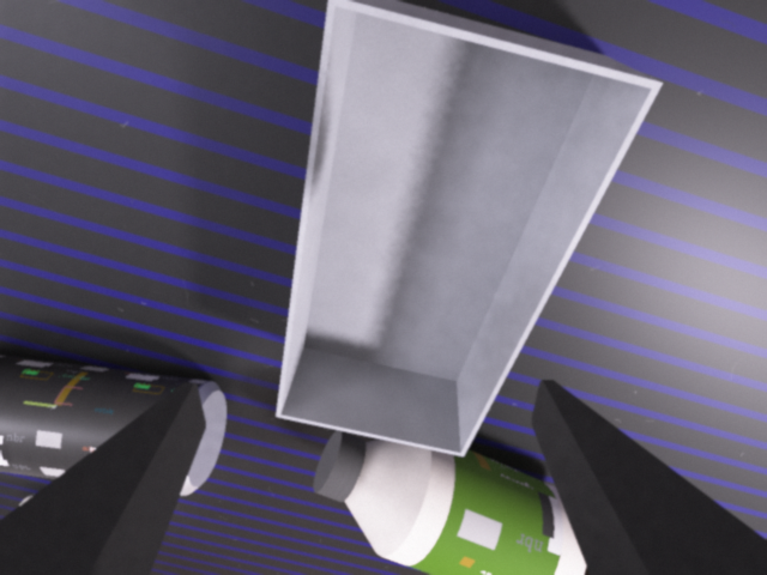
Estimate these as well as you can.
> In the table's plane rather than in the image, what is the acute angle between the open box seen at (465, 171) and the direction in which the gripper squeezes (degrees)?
79 deg
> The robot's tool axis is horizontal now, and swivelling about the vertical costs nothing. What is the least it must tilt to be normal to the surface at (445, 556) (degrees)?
75 deg
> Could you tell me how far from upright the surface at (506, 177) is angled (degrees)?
90 deg
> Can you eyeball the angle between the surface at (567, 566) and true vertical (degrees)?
43 deg
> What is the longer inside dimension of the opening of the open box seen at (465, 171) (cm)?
14.4cm
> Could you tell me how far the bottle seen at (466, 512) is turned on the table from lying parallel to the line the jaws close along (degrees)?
27 deg
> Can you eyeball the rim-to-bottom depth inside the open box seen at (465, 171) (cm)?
4.1cm
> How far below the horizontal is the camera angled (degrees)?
55 deg
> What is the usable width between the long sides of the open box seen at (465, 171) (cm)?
7.6cm
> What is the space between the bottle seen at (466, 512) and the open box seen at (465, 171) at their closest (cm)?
2.1cm
